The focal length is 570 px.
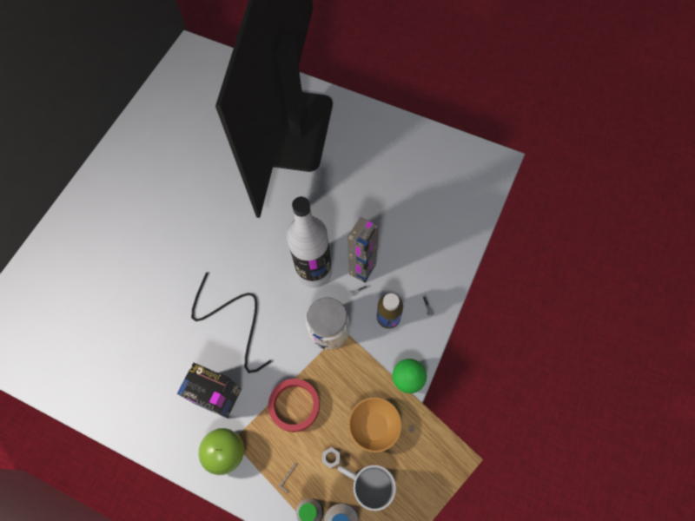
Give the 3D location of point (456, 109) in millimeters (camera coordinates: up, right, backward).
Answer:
(563, 407, -2114)

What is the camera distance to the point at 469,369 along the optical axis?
5.694 ft

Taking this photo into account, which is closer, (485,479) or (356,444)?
(356,444)

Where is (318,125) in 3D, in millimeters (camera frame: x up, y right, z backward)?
(324, -70, -1355)

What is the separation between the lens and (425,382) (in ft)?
3.54

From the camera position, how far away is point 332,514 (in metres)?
0.93

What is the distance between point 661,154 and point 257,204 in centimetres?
160.0

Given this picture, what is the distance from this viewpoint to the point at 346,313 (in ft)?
3.54

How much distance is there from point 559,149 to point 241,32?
1477mm

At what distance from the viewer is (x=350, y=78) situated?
7.157 ft

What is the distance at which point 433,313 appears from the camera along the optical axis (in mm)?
1170

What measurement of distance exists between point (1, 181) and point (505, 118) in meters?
1.64

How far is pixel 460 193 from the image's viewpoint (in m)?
1.29

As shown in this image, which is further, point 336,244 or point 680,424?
point 680,424

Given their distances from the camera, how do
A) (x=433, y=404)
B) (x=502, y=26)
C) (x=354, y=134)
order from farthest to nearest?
1. (x=502, y=26)
2. (x=433, y=404)
3. (x=354, y=134)

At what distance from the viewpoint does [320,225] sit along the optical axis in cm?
102.5

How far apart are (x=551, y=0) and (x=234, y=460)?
86.18 inches
